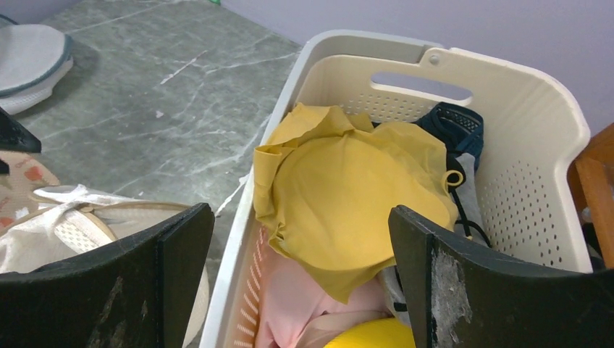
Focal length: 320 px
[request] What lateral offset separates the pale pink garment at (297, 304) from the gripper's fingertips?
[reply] I'd say 0.6 cm left.
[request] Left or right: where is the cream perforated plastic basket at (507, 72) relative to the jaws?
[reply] Right for the cream perforated plastic basket at (507, 72).
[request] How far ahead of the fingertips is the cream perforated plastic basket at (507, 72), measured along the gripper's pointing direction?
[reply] Approximately 19.5 cm.
